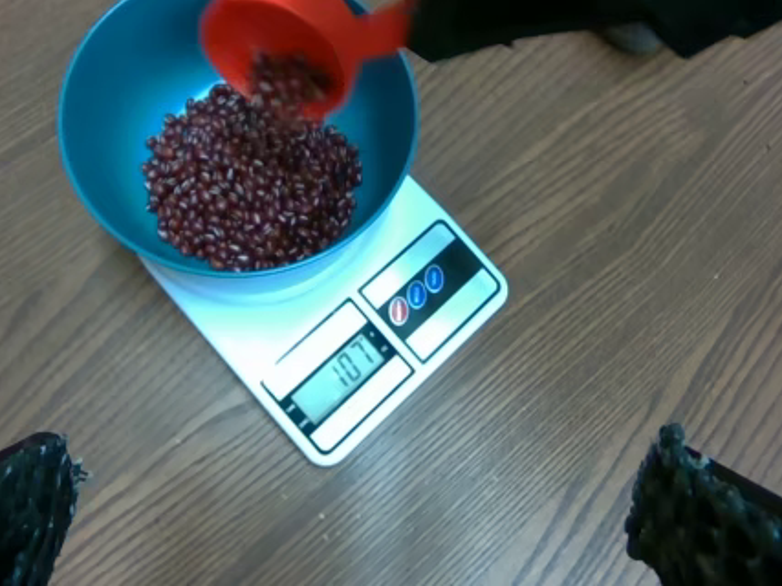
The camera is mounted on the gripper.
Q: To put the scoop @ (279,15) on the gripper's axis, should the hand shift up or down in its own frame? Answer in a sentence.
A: In the gripper frame, the vertical direction toward the scoop @ (279,15) is up.
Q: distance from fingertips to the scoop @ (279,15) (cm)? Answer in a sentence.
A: The distance separating the scoop @ (279,15) from the fingertips is 18.2 cm.
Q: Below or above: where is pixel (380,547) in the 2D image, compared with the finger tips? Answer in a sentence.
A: Pixel (380,547) appears below the finger tips in the 2D image.
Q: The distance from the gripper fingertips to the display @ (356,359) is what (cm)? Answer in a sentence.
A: The Euclidean distance from the gripper fingertips to the display @ (356,359) is 23.5 cm.
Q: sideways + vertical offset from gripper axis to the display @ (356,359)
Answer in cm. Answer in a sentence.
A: In the gripper's own frame, pointing the fingers straight at the display @ (356,359) calls for a shift of 0.5 cm left and 12.3 cm down.
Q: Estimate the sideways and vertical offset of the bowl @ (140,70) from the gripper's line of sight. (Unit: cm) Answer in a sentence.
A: Lining the jaws up with the bowl @ (140,70) requires a translation of 12.0 cm left and 2.3 cm up.
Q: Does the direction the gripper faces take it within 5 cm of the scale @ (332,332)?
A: no
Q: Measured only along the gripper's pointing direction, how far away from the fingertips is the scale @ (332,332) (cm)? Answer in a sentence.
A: Looking down the gripper's axis, the fingertips are behind the scale @ (332,332) by 20.7 cm.
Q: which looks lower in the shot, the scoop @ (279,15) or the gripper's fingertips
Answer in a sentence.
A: The gripper's fingertips are lower in the shot.
